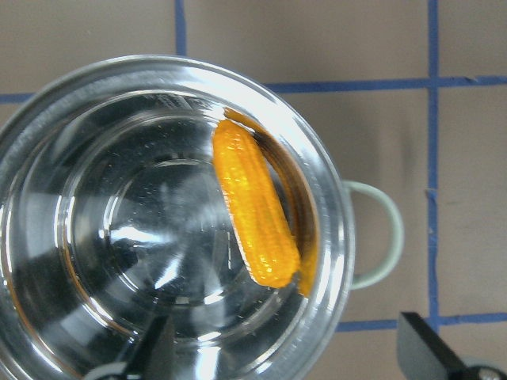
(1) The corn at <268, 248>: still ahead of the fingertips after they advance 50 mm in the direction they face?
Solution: yes
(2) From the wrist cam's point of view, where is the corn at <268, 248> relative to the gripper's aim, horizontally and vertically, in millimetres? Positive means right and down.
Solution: [-3, -6]
